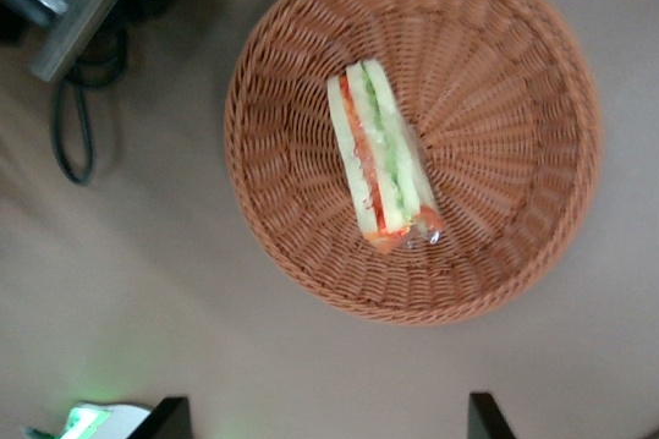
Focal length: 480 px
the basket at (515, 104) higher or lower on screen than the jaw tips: higher
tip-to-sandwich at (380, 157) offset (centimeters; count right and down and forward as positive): (0.3, -8.4, 19.6)
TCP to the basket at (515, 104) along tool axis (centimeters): 25.5
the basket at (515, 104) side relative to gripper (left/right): right
